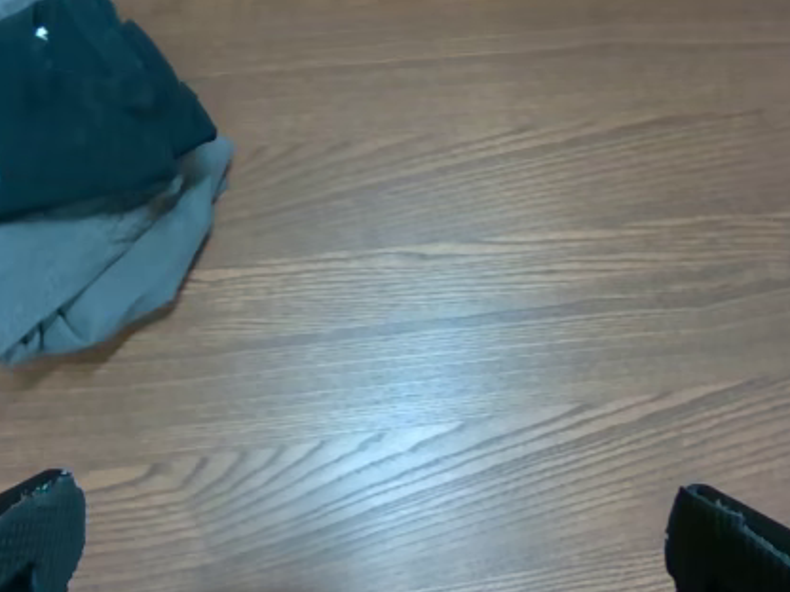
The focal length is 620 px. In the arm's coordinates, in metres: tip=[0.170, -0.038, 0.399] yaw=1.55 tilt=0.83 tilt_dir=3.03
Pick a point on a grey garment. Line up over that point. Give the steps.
Grey garment: at (46, 279)
Going straight down, the gripper lands at: (322, 525)
Gap right in the picture ~ -0.204 m
Gap up in the picture ~ 0.159 m
Picture right, in the arm's axes = (cos(yaw), sin(yaw)) = (cos(1.55), sin(1.55)) = (0.021, 1.000)
Picture up, in the arm's axes = (-sin(yaw), cos(yaw)) = (-1.000, 0.021)
Move = gap right * picture right + gap up * picture up = -0.204 * (0.021, 1.000) + 0.159 * (-1.000, 0.021) = (-0.163, -0.201) m
New position = tip + move = (0.170, -0.038) + (-0.163, -0.201) = (0.007, -0.239) m
Length of the move = sqrt((-0.163)**2 + (-0.201)**2) = 0.259 m
Already lined up (within 0.02 m)? 0.259 >= 0.02, so no
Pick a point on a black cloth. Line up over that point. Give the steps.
Black cloth: at (46, 109)
Going straight down, the gripper lands at: (322, 525)
Gap right in the picture ~ -0.212 m
Gap up in the picture ~ 0.273 m
Picture right, in the arm's axes = (cos(yaw), sin(yaw)) = (cos(1.55), sin(1.55)) = (0.021, 1.000)
Picture up, in the arm's axes = (-sin(yaw), cos(yaw)) = (-1.000, 0.021)
Move = gap right * picture right + gap up * picture up = -0.212 * (0.021, 1.000) + 0.273 * (-1.000, 0.021) = (-0.277, -0.206) m
New position = tip + move = (0.170, -0.038) + (-0.277, -0.206) = (-0.107, -0.244) m
Length of the move = sqrt((-0.277)**2 + (-0.206)**2) = 0.345 m
Already lined up (within 0.02 m)? 0.345 >= 0.02, so no
